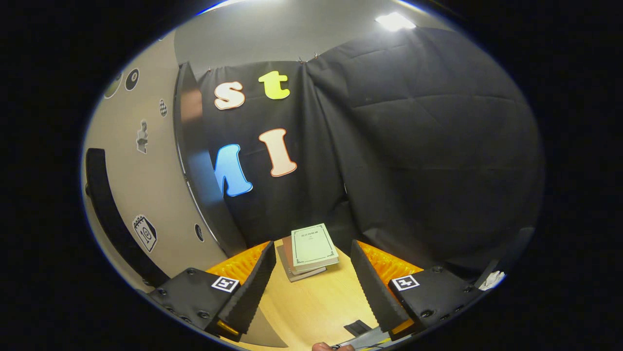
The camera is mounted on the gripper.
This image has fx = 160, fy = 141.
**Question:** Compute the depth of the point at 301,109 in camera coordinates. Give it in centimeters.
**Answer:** About 43.1 cm

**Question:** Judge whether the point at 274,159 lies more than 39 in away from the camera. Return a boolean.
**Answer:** False

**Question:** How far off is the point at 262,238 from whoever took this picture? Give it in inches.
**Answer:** About 16.4 in

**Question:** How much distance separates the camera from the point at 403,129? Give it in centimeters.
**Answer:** About 27.5 cm

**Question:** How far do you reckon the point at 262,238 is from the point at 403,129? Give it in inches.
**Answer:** About 19.3 in

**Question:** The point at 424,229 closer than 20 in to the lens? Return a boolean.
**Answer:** True

